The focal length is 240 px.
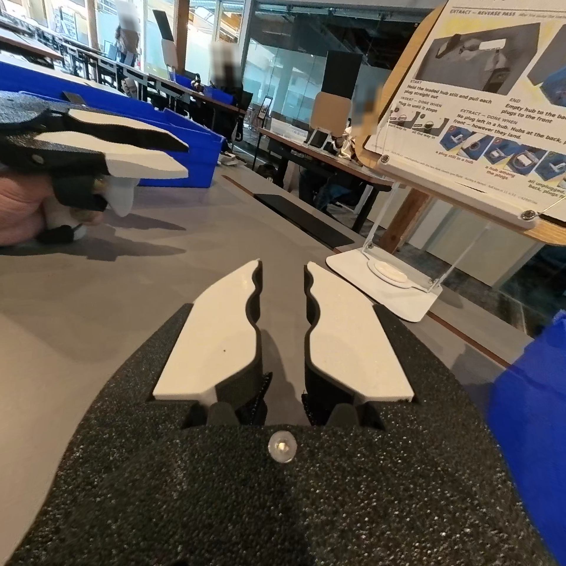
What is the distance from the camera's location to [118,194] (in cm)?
19.5

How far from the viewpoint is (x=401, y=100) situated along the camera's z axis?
362 millimetres

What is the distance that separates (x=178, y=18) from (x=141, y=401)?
5912 mm

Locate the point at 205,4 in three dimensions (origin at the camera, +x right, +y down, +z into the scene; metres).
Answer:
(-1.631, -5.852, 4.986)

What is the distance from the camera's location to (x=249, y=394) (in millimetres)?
74

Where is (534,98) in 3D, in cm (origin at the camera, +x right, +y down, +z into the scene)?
(30.2, -22.2, 28.6)

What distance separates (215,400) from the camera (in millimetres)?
63

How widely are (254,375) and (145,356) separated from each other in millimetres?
34

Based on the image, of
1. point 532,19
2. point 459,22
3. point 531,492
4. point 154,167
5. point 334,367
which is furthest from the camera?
point 459,22

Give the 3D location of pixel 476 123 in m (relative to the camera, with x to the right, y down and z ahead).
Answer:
(0.256, -0.211, 0.314)

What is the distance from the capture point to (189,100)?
2.776 m

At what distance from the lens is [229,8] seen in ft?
15.682

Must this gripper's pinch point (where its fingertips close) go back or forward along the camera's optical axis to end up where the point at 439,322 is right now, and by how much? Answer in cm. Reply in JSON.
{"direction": "forward", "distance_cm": 21.4}

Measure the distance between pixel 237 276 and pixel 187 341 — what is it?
0.134ft

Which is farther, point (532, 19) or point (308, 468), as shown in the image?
point (532, 19)

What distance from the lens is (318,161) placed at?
1.915 m

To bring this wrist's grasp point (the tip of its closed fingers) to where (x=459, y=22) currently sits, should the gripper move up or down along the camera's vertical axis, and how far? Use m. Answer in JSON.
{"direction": "up", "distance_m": 0.345}

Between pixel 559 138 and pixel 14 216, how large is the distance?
54.9 cm

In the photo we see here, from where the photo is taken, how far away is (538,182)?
11.19 inches

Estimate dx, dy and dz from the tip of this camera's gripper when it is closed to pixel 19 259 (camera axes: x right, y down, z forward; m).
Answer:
(-0.226, -0.010, 0.061)

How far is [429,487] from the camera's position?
0.043 meters

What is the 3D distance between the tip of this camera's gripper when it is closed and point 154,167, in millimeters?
131

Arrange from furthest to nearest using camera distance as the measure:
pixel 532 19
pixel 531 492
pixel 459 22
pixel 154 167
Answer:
pixel 459 22
pixel 532 19
pixel 154 167
pixel 531 492

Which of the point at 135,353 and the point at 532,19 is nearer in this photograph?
the point at 135,353

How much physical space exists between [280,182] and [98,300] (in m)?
2.595

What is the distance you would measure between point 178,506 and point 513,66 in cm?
50.2
